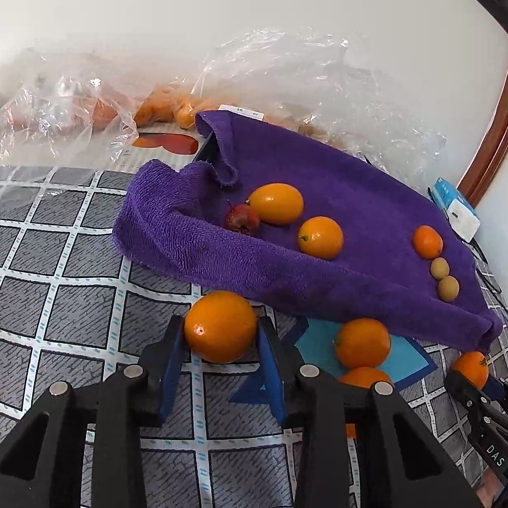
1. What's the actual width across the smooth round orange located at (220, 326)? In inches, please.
1.3 in
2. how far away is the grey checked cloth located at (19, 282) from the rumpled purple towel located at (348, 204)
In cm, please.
29.5 cm
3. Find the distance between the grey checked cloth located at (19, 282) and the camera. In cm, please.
11.3 cm
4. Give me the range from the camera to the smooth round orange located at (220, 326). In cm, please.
10.3 cm
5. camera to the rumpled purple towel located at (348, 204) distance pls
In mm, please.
242 mm
